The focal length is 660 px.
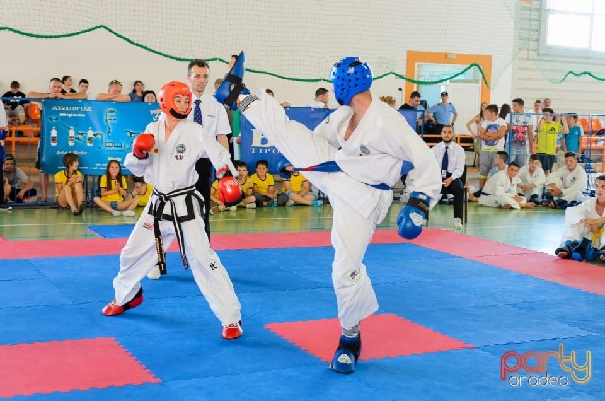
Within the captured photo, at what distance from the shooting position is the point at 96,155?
1021 centimetres

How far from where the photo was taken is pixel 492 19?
15.6 meters

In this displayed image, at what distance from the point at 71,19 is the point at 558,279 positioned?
32.8ft

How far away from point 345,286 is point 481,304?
1.94 metres

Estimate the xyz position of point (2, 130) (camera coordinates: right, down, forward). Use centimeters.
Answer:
(-450, -105, 986)

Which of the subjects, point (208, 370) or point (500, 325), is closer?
point (208, 370)

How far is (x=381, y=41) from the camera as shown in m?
14.8

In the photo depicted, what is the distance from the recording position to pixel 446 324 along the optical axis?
15.5 feet

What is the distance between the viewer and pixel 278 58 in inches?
541

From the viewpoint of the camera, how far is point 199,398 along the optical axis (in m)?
3.34

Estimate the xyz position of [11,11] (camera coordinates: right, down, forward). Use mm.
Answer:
(-5188, -3367, 11734)

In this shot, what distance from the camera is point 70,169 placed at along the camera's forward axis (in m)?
9.90

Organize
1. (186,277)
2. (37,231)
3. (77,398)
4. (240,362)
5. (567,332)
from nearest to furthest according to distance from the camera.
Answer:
1. (77,398)
2. (240,362)
3. (567,332)
4. (186,277)
5. (37,231)

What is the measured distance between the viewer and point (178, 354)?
13.1 ft

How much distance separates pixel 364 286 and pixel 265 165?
7491 mm

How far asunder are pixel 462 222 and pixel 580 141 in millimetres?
5788

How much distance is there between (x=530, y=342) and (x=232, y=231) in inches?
198

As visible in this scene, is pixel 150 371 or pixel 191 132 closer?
pixel 150 371

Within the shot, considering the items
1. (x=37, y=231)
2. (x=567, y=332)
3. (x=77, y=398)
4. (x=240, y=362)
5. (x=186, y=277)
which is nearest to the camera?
(x=77, y=398)

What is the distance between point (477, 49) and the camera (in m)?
16.2

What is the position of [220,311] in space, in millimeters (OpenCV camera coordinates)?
(-534, 728, 4305)

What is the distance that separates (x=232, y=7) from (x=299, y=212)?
5.29 meters

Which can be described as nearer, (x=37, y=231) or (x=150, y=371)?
(x=150, y=371)
